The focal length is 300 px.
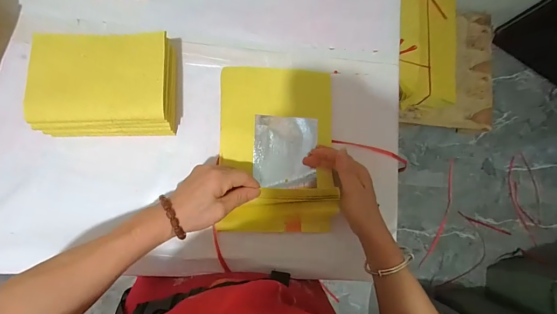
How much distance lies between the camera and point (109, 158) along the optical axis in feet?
1.52

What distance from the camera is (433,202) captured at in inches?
57.52

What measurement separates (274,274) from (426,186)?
4.275 feet

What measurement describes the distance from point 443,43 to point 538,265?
1126mm

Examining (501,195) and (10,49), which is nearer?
(10,49)

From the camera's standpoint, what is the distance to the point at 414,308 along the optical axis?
0.34m

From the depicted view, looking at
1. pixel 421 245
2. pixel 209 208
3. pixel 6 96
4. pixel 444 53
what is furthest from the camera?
pixel 421 245

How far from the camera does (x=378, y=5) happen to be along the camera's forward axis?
481 mm

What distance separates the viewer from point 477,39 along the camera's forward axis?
1395 mm

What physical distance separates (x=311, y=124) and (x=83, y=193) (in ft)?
1.17

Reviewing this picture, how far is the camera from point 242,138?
42.2cm

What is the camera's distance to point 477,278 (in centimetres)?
139.9

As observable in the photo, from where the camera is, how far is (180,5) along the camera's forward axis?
470mm

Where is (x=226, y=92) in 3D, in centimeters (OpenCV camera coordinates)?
(-7.3, -9.0, 42.5)

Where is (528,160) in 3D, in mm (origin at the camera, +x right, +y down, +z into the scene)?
(1244, 17, 1516)

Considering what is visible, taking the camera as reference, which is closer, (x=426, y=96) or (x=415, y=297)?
(x=415, y=297)

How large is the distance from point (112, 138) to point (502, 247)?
1.73 metres

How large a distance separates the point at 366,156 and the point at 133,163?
358 mm

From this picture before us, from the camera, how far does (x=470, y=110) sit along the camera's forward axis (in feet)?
4.54

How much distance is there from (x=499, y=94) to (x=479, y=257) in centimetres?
87.9

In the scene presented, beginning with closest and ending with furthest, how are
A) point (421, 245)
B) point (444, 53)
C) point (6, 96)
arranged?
point (6, 96) → point (444, 53) → point (421, 245)

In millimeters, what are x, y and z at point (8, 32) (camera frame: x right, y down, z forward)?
(-370, -170, 417)

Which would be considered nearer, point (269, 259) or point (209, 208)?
point (209, 208)
